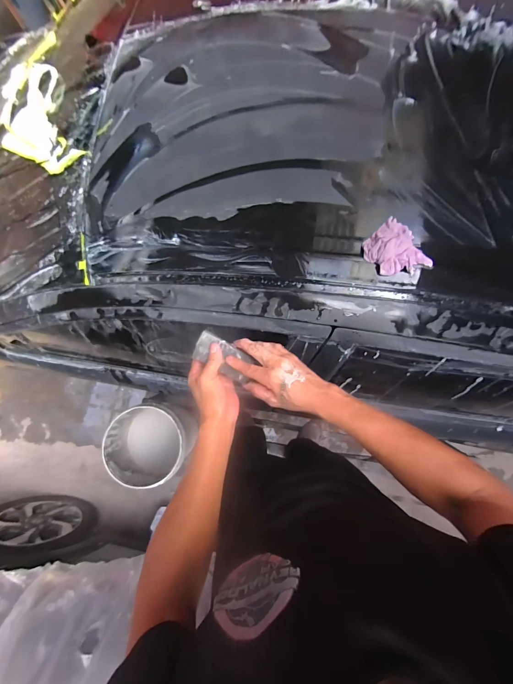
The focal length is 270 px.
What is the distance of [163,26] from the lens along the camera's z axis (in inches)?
27.90

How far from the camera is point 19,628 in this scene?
34.96 inches

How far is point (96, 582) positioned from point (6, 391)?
1.342 m

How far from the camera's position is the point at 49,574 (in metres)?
1.061

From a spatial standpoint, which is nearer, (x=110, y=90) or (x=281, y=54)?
(x=281, y=54)

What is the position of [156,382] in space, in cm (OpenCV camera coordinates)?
(-37.0, 15.0, 101.8)

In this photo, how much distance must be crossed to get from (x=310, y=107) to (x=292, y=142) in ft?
0.261

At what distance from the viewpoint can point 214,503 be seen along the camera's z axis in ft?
1.279

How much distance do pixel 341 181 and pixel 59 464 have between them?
227.6 centimetres

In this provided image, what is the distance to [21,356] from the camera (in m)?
1.043

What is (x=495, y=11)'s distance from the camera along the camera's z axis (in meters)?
0.630

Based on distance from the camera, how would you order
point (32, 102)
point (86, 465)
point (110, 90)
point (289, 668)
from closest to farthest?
point (289, 668) → point (110, 90) → point (32, 102) → point (86, 465)

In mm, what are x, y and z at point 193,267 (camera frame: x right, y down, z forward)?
(-140, -165, 609)

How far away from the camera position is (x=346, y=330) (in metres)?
0.588

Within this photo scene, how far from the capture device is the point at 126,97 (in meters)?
0.692

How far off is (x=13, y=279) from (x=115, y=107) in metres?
0.543

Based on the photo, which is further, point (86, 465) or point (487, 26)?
point (86, 465)

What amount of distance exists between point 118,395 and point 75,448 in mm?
428

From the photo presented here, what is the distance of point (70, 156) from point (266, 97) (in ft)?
1.686

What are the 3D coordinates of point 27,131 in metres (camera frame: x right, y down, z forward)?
(-0.697, -0.642, 0.838)

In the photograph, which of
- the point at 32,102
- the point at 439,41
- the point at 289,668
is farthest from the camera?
the point at 32,102

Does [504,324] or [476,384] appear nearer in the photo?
[504,324]

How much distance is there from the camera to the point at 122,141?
26.63 inches
